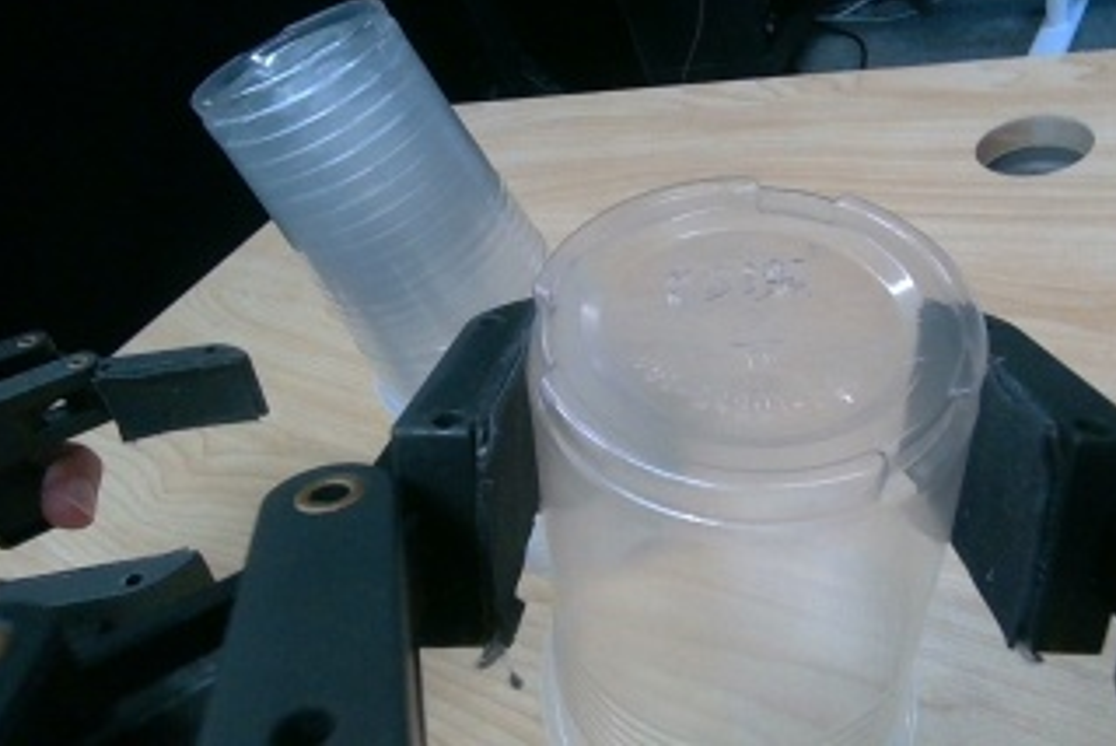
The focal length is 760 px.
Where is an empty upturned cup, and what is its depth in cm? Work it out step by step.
Location: (757, 432)
Edge pixels: (540, 462), (963, 462)
Apparent span = 963 − 540 = 423 px
Physical span ≈ 4.6 cm
Depth = focal length × physical span ÷ apparent span = 760 × 4.6 ÷ 423 = 8.3 cm
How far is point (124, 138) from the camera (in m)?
1.048
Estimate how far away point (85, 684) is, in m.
0.058
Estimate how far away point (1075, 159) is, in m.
0.354
